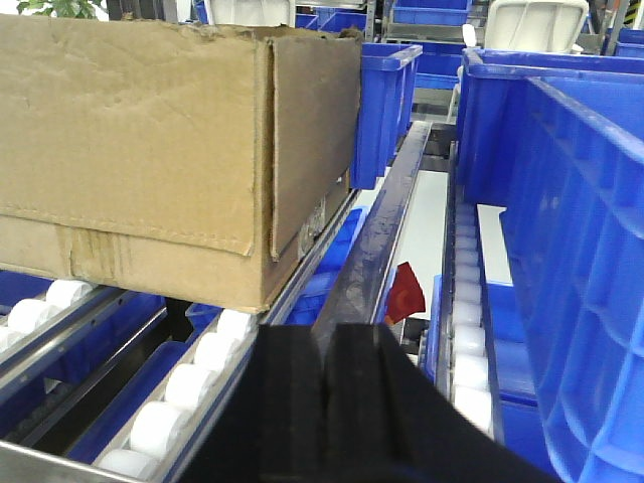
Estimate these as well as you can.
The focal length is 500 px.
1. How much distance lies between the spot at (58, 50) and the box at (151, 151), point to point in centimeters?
Somewhere around 8.5 cm.
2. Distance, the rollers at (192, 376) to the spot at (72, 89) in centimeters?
I'd say 20.4 cm.
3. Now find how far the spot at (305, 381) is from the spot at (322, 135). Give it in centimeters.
Estimated: 39.0 cm.
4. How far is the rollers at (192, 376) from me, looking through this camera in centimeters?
Looks like 31.4 cm.
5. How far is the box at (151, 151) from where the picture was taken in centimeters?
It's about 33.1 cm away.
